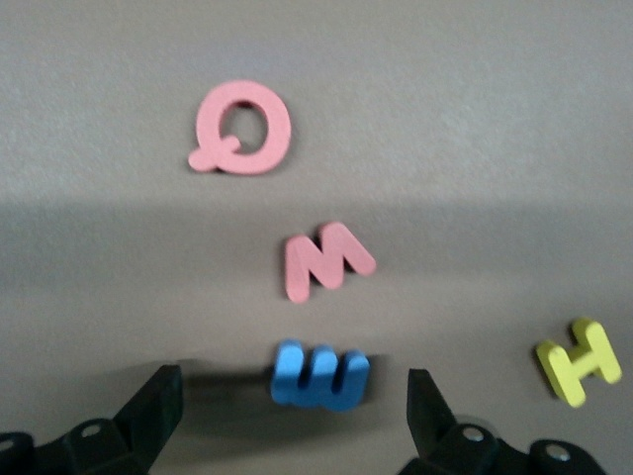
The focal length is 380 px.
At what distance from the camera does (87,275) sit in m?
0.138

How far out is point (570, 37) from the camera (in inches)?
6.18

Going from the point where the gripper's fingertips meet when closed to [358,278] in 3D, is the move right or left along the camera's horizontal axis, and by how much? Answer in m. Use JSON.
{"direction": "right", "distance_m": 0.026}

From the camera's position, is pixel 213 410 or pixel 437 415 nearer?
pixel 437 415

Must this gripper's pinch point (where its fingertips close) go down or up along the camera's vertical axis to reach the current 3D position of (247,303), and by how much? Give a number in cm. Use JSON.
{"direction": "up", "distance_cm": 3.8}

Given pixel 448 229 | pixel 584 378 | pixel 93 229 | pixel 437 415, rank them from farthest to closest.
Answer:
pixel 584 378
pixel 448 229
pixel 93 229
pixel 437 415

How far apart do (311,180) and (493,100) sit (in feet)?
0.268

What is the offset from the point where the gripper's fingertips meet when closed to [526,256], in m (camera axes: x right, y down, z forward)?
(0.101, -0.056, 0.002)

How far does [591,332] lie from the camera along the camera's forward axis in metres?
0.167

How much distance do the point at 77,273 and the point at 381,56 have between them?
0.453 feet

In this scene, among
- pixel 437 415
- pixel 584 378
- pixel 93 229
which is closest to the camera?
pixel 437 415

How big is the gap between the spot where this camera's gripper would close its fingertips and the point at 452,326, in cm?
7.2

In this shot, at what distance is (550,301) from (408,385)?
8.0cm

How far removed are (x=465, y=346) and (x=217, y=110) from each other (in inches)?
5.48

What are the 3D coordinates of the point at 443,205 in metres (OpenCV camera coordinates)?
(0.051, -0.015, 0.157)

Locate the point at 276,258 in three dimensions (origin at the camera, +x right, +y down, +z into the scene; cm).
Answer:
(-1.7, 0.7, 14.9)

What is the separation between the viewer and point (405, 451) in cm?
16.9

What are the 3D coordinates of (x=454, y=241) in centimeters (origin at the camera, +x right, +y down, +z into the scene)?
(5.6, 0.0, 16.0)

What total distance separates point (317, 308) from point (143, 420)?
0.232 ft

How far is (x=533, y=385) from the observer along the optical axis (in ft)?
0.576

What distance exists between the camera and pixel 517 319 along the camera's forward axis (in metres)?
0.170

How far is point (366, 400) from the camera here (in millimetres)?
162

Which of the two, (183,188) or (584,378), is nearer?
(183,188)

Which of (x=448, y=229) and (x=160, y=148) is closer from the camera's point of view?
(x=160, y=148)

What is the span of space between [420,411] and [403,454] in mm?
54

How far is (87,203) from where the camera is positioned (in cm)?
13.5

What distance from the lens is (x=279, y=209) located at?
0.480 feet
